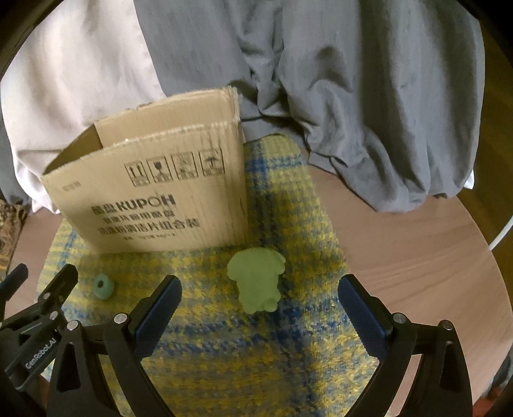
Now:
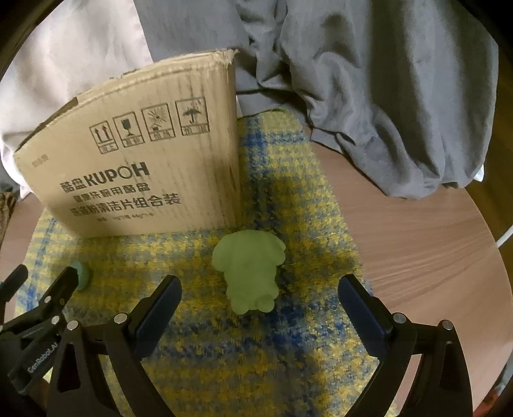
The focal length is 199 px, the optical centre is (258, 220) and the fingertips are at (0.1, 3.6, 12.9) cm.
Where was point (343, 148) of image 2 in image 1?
[337, 170]
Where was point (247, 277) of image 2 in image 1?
[256, 284]
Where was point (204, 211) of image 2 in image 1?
[218, 233]
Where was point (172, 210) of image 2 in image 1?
[192, 231]
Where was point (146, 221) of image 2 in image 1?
[168, 240]
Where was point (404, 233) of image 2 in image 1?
[393, 244]
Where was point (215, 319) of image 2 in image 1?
[229, 319]
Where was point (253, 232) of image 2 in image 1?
[260, 249]
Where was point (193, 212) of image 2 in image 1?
[209, 233]
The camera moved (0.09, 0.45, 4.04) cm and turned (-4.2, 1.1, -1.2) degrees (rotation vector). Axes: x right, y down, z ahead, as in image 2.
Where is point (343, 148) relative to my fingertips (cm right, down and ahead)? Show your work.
Same point in image 1: (337, 170)
Lens distortion: too large to triangulate
Depth ~ 28.0 cm
Right of the camera ~ 13.5 cm
Down from the camera ~ -11.4 cm
Offset = (right, down, depth) - fingertips = (13.5, -11.4, 28.0) - (0.1, 3.6, 12.9) = (13.4, -15.0, 15.1) cm
Would the fingertips close on that exact spot? no
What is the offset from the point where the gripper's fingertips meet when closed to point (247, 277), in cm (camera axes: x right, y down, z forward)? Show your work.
Same point in image 1: (256, 284)
Lens distortion: small
Without the rotation = (256, 284) rotated by (4.2, -1.1, 1.2) degrees = (251, 268)
Parallax in y = 268 - 277 = -9 px, too small to triangulate
Depth ~ 12.9 cm
Right of the camera ~ -0.7 cm
Down from the camera ~ 3.9 cm
Offset = (right, down, depth) - fingertips = (-0.7, 3.9, 12.9) - (0.1, 3.6, 12.9) = (-0.8, 0.3, 0.0) cm
Would the fingertips close on that exact spot? yes
